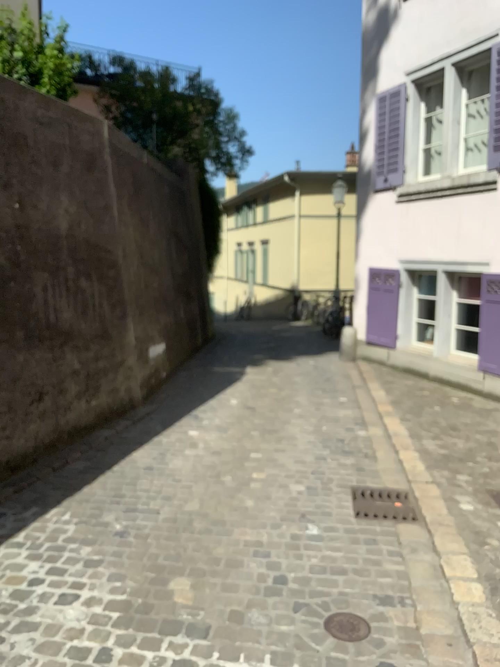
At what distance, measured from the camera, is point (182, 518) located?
10.4ft

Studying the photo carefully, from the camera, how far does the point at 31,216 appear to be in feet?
13.6

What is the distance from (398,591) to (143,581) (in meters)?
1.13

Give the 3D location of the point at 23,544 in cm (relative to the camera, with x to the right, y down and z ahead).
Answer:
(-114, 107, 284)

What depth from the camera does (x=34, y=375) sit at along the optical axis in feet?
13.2

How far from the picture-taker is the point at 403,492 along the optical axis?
143 inches

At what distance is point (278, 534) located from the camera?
3018mm

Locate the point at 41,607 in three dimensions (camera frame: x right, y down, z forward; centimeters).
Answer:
(-86, 113, 232)

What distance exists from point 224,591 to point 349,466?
1.89 meters

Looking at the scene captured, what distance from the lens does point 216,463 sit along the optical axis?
13.5 feet

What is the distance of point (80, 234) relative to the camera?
4.78 meters

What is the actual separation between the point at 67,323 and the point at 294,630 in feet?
10.1

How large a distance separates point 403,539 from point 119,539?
4.85ft

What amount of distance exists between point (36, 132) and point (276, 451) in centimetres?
307

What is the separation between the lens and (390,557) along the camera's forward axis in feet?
9.13

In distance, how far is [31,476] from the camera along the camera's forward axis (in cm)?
371

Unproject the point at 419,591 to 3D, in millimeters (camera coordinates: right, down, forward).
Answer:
(743, 1148, 2498)
